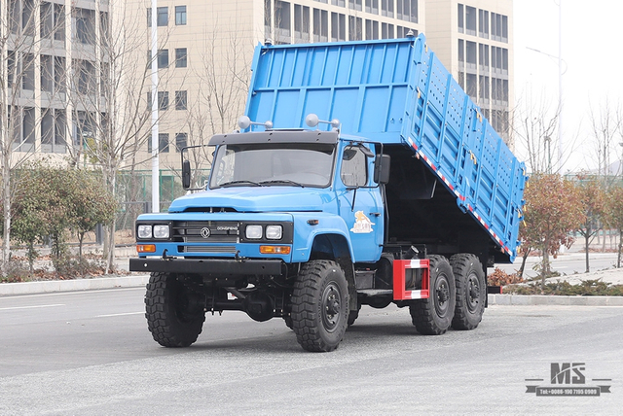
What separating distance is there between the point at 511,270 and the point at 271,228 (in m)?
23.0

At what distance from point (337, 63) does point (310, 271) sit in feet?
13.0

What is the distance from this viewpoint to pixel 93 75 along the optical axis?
34.9 meters

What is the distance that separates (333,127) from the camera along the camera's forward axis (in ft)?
45.5

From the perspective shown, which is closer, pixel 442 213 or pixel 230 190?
pixel 230 190

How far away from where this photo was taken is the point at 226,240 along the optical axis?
11.9 meters

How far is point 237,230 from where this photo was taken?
11797 millimetres

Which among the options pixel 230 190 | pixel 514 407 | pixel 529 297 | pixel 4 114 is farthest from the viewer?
pixel 4 114

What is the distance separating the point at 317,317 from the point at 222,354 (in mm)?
1293

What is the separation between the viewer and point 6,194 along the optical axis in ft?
83.6

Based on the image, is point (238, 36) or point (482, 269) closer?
point (482, 269)

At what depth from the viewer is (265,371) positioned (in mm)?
10789

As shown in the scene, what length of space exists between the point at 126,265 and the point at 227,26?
43.1 meters

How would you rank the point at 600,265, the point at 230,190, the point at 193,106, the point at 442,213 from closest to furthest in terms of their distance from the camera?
the point at 230,190 < the point at 442,213 < the point at 600,265 < the point at 193,106

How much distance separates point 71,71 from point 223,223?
2776 centimetres

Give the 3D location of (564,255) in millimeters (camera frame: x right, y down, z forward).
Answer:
(10914, 2040, 45531)

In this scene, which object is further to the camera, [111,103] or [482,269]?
[111,103]

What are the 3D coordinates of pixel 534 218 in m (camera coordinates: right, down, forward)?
(4.78, 0.22, 22.53)

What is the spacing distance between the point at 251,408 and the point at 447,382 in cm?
216

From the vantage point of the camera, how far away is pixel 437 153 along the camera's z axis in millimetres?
14562

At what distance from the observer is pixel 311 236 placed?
469 inches

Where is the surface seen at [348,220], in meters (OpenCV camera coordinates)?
(0.46, 0.15, 12.95)

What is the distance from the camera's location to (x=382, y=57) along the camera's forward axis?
47.8 feet
